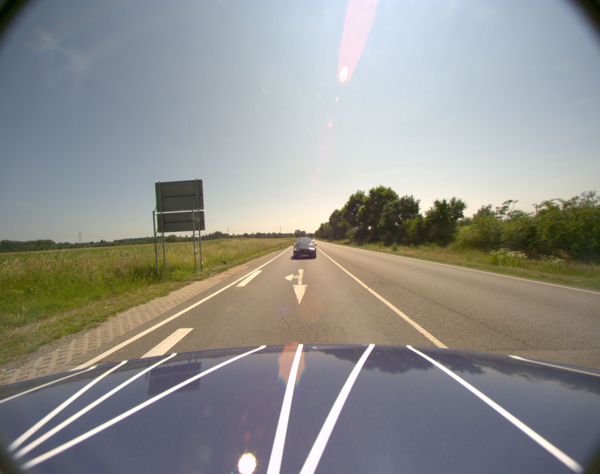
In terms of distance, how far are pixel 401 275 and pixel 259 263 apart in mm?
8793

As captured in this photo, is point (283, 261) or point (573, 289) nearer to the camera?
point (573, 289)

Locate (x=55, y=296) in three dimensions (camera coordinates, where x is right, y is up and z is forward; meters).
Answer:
(-6.56, -1.52, 5.63)

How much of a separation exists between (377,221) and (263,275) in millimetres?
29755

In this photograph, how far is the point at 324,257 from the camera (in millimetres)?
16583

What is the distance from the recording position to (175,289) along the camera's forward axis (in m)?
7.02

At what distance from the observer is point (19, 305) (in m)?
5.29

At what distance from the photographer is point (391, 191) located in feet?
121

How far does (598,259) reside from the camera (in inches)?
351

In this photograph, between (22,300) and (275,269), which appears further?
(275,269)

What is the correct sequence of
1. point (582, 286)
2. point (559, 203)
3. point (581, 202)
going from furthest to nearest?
point (559, 203)
point (581, 202)
point (582, 286)

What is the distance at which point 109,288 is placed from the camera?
706 cm

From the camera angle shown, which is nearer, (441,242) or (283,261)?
(283,261)

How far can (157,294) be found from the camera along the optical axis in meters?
6.67

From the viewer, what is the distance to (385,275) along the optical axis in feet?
28.4

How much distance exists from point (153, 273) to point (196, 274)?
193 centimetres

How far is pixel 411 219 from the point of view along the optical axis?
1064 inches

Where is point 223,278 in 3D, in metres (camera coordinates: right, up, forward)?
(-3.47, -1.76, 9.46)

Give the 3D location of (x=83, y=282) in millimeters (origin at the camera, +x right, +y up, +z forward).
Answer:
(-6950, -1382, 6736)

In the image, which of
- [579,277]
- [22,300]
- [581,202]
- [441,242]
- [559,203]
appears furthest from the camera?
[441,242]

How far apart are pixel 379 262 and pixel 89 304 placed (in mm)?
12801

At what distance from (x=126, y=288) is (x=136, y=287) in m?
0.37

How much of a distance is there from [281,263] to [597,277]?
42.7 ft
